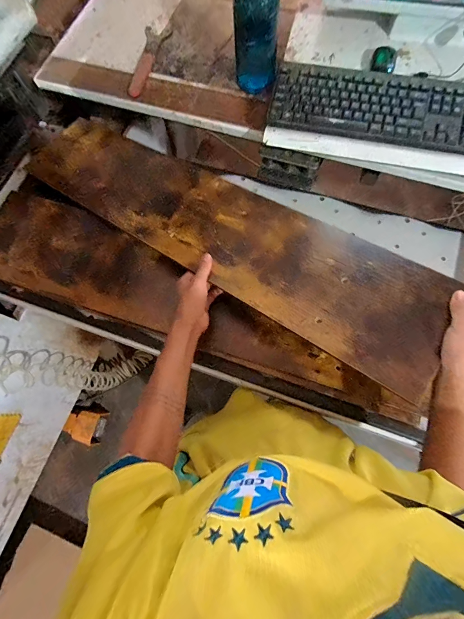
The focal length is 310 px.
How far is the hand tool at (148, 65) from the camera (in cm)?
74.3
